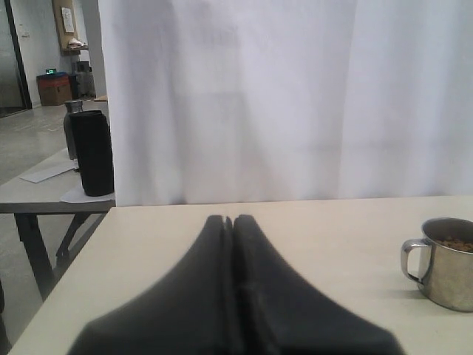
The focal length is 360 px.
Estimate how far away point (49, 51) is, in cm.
428.9
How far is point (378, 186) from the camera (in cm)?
70.8
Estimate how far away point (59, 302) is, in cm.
46.1
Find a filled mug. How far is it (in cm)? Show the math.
Pixel: (446, 263)
Edges: (436, 218), (436, 303)
Apparent span = 303 - 218 = 85 px
Real span: about 10.0 cm
Depth = focal length * real span / apparent span = 360 * 10.0 / 85 = 42.4 cm
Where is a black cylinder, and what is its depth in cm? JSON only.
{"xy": [92, 151], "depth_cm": 78.2}
